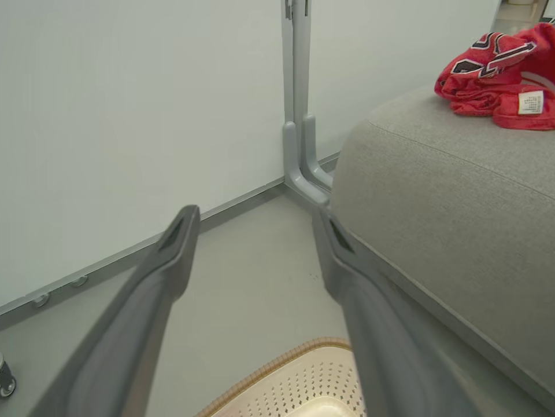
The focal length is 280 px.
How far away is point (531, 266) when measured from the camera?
1.113 feet

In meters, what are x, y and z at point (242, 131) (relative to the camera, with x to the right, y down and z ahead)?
(-0.081, -0.179, 0.651)

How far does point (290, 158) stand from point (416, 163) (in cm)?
38.8

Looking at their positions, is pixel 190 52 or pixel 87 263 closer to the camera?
pixel 190 52

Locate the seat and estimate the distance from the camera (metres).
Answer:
(484,191), 0.366 metres

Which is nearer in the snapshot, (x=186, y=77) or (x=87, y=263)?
(x=186, y=77)

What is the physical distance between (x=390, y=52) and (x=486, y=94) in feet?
1.70

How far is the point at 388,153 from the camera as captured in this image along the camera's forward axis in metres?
0.46

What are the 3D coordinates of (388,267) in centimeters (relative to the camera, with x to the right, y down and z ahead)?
(19.9, 10.6, 53.4)

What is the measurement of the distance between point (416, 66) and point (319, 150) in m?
0.44

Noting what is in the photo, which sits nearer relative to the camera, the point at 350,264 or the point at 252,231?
the point at 350,264

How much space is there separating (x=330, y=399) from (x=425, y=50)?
3.312 feet

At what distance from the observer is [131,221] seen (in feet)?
1.92

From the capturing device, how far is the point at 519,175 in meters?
0.35

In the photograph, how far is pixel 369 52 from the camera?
2.541 ft

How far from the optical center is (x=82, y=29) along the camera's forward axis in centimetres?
37.6

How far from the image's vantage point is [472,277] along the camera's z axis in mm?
400

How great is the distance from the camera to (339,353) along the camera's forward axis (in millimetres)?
387

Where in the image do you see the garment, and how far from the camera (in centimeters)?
(515,76), 38.9 centimeters
